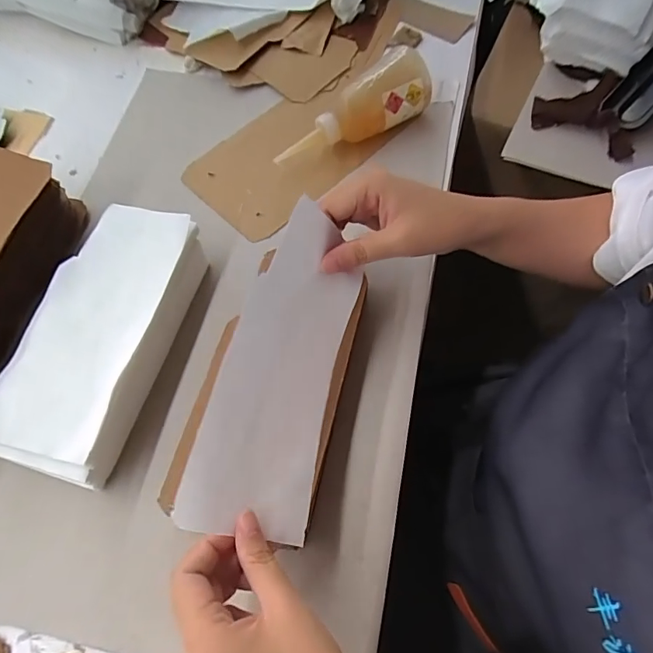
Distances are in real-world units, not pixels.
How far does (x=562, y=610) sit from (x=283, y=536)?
16.6 centimetres

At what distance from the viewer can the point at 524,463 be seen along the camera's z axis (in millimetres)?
323

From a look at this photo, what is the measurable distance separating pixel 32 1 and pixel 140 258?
0.430 m

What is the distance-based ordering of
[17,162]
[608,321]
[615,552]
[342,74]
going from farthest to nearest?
1. [342,74]
2. [17,162]
3. [608,321]
4. [615,552]

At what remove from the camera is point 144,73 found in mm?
542

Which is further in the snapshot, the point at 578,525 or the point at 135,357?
the point at 135,357

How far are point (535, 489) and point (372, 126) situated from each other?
1.198 feet

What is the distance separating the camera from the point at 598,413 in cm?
29.3

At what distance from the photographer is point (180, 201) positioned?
483 mm

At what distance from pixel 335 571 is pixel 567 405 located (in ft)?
0.645

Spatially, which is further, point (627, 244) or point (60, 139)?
point (60, 139)

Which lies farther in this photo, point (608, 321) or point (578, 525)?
point (608, 321)

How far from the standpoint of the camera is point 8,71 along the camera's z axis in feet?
1.813

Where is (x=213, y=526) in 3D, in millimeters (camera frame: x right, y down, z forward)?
(-64, 114, 264)

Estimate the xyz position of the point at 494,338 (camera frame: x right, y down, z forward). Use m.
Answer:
(0.302, 0.020, 0.826)

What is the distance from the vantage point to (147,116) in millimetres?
529

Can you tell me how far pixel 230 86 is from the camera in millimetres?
516

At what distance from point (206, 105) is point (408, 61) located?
237 mm

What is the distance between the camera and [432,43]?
0.558m

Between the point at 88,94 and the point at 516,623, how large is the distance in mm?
690

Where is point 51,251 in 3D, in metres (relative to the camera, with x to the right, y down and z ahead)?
(-0.244, -0.067, 0.408)

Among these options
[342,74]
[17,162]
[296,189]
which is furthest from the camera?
[342,74]

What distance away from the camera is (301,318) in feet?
1.085
